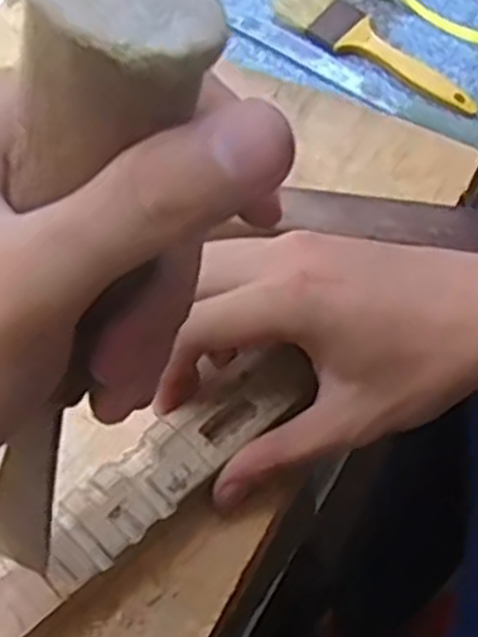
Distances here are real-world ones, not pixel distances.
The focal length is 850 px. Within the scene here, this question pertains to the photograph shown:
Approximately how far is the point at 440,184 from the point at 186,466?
20.1cm

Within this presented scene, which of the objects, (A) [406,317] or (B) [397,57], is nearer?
(A) [406,317]

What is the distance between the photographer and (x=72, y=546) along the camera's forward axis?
12.44 inches

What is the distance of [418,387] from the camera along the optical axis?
309 mm

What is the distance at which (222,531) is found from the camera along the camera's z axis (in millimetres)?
335

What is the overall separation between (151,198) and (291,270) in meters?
0.15

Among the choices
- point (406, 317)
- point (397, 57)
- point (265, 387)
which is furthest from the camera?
point (397, 57)

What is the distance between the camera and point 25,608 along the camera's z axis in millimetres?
303

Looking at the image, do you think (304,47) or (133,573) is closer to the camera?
(133,573)

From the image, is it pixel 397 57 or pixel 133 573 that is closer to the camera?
pixel 133 573

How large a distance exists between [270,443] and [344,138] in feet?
0.62

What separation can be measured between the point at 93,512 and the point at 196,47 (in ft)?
0.70

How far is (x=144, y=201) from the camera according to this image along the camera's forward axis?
0.16 meters

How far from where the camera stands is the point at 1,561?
1.028ft

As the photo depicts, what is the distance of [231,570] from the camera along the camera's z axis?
329 millimetres

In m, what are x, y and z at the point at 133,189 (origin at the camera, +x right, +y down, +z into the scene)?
(-0.018, -0.023, 0.158)

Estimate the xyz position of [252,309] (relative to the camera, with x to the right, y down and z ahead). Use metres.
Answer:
(0.005, -0.003, 0.307)

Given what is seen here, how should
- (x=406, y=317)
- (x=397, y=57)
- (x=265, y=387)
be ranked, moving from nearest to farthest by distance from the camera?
1. (x=406, y=317)
2. (x=265, y=387)
3. (x=397, y=57)

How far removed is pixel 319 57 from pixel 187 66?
523mm

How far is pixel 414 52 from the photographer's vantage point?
0.65 metres

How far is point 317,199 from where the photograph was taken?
0.39 meters

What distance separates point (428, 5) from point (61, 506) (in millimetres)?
524

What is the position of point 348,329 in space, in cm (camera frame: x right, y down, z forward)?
(3.9, 0.4, 30.1)
